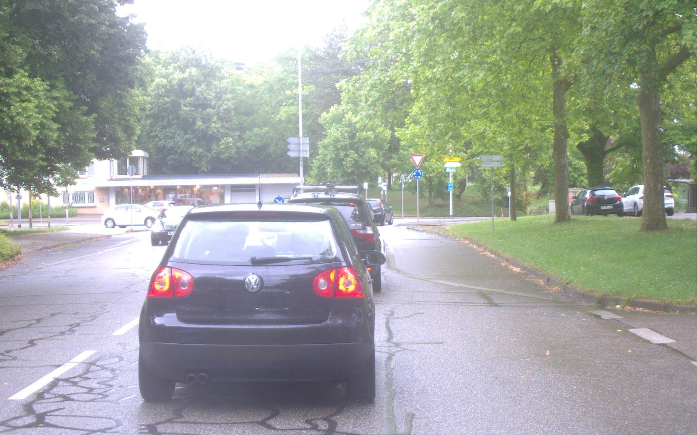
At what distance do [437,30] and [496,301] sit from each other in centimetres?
1919

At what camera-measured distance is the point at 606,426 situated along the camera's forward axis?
27.3 ft

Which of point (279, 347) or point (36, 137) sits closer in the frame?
point (279, 347)

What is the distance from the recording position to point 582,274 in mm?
22023

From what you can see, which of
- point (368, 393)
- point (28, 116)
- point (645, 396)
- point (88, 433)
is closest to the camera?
point (88, 433)

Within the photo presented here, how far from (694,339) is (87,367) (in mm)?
6460

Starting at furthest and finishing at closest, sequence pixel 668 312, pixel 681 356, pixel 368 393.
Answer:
pixel 668 312
pixel 681 356
pixel 368 393

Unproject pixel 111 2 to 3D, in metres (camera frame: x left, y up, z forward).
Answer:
(4.29, 3.84, 22.78)

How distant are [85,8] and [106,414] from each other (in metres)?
15.9

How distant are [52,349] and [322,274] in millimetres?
5027

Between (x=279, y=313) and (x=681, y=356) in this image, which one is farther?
(x=681, y=356)

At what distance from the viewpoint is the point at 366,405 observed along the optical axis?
8.72 m

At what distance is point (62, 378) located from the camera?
10.4 meters

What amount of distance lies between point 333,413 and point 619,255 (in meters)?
18.5

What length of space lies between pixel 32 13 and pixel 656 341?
16.5 metres

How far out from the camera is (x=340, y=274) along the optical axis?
8.55m

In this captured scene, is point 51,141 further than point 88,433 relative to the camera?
Yes

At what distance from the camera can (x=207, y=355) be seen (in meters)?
8.38

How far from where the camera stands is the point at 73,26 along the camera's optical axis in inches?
938

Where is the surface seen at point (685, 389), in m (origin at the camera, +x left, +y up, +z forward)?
(-2.75, -1.42, 10.10)

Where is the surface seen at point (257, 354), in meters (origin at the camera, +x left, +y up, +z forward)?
(0.60, -0.95, 8.39)

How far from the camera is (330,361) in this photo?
8.42 m

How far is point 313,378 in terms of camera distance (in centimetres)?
843
